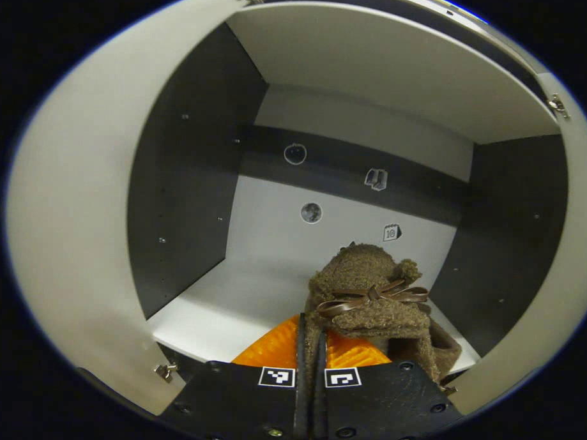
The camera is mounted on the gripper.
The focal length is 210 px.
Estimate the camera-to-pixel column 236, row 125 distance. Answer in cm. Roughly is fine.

Its depth is about 31 cm.

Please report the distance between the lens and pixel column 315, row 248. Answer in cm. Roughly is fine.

Maybe 42 cm.

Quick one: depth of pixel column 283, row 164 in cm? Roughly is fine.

38 cm or so.

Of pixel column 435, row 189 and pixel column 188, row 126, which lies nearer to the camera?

I'd say pixel column 188, row 126.

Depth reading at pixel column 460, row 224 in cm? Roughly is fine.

It's roughly 33 cm from the lens.

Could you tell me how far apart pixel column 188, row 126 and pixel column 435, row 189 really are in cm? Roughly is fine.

The distance is about 44 cm.

